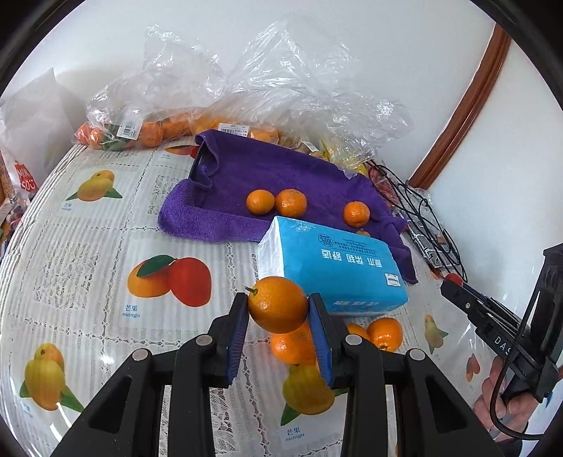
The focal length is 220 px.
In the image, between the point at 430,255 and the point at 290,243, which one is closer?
the point at 290,243

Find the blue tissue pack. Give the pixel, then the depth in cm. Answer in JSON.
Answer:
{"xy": [338, 267], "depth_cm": 18.7}

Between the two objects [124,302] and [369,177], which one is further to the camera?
[369,177]

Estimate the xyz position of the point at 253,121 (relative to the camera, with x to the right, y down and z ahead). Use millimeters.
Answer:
(-41, -214, 331)

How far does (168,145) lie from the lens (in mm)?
312

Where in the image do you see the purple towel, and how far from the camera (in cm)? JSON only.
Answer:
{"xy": [267, 176], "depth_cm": 34.3}

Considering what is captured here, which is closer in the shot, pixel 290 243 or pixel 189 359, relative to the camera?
pixel 189 359

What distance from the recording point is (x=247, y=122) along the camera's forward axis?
335mm

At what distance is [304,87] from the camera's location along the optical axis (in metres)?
0.200

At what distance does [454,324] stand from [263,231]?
411 millimetres

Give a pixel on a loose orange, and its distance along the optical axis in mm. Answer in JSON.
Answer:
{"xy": [292, 346], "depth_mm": 159}

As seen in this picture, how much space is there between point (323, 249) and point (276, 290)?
9.7 cm

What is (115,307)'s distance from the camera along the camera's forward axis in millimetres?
144

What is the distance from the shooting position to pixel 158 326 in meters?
0.153

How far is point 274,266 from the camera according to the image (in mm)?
184

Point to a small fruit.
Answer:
(362,233)

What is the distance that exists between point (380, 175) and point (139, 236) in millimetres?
498

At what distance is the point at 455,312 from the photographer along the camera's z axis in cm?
32.6

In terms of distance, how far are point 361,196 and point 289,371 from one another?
353 millimetres

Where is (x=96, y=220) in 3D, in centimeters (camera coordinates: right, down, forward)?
(-20.6, -2.7, 18.2)

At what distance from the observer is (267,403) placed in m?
0.143
